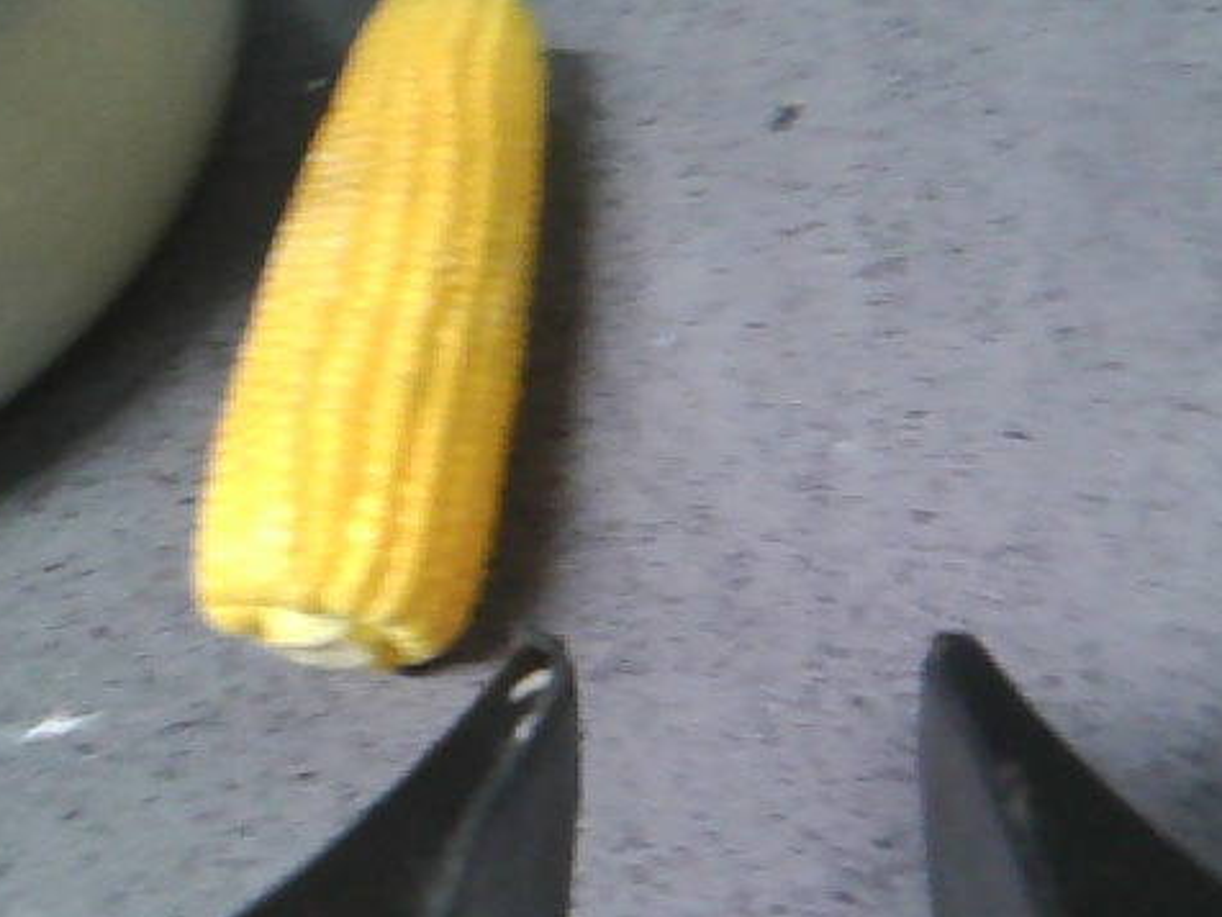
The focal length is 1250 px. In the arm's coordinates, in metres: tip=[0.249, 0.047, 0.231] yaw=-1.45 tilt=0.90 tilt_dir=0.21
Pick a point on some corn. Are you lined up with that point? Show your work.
Corn: at (347, 512)
Going straight down, the gripper lands at: (845, 911)
Error right in the image ~ -0.078 m
Error up in the image ~ 0.061 m
Image right, in the arm's axes = (cos(yaw), sin(yaw)) = (cos(-1.45), sin(-1.45)) = (0.121, -0.993)
Image up, in the arm's axes = (-sin(yaw), cos(yaw)) = (0.993, 0.121)
Move = error right * image right + error up * image up = -0.078 * (0.121, -0.993) + 0.061 * (0.993, 0.121) = (0.051, 0.085) m
Goal = tip + move = (0.249, 0.047) + (0.051, 0.085) = (0.300, 0.132) m
Length of the move = sqrt(0.051**2 + 0.085**2) = 0.099 m
Lined up (within 0.02 m)? 0.099 >= 0.02, so no
